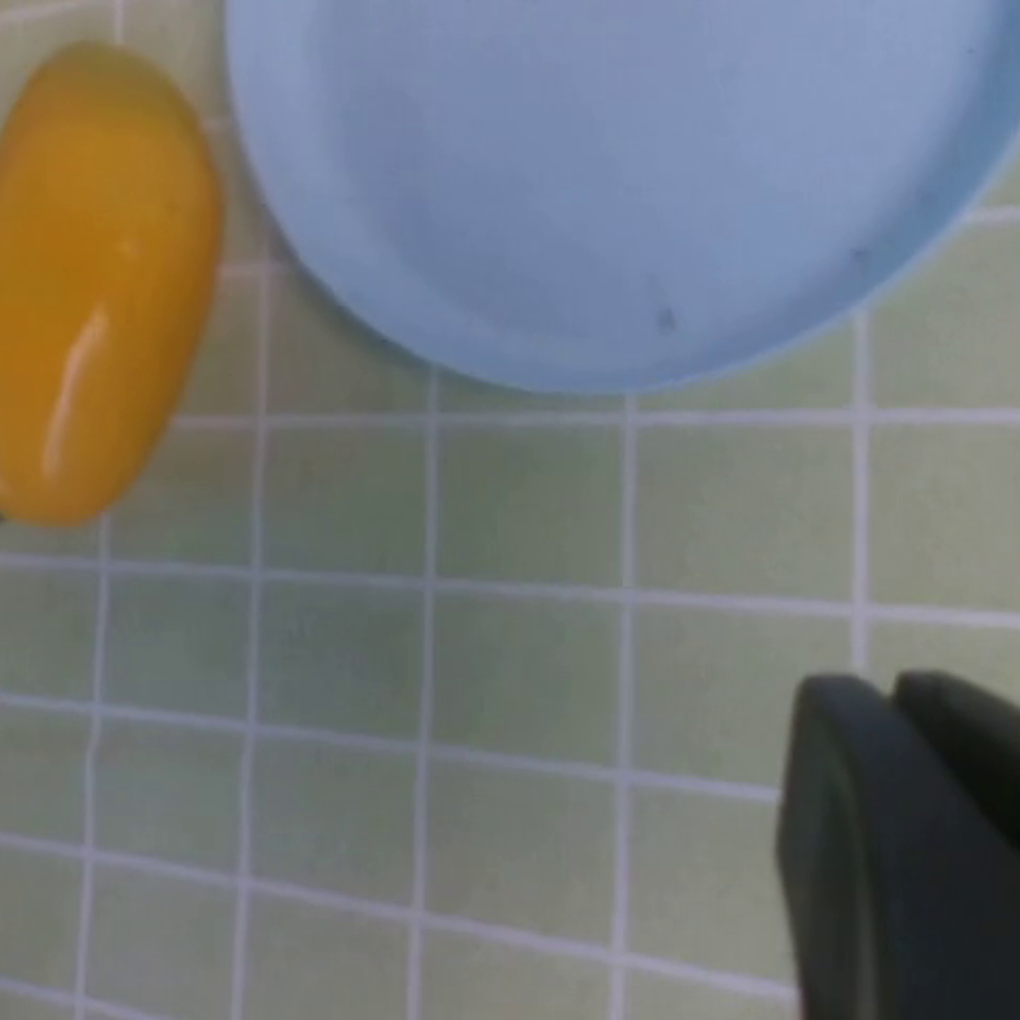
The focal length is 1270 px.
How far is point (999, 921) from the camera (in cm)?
6.9
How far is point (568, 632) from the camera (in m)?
0.29
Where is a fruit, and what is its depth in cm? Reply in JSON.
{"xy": [73, 287], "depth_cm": 29.9}
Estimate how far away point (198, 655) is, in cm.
32.6
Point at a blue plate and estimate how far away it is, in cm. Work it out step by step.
Location: (574, 196)
Edges: (266, 196), (974, 196)
Apparent size = 974 − 266 = 708 px
Physical size ≈ 15.6 cm
Depth = focal length × physical size ÷ apparent size = 1270 × 15.6 ÷ 708 = 28.0 cm
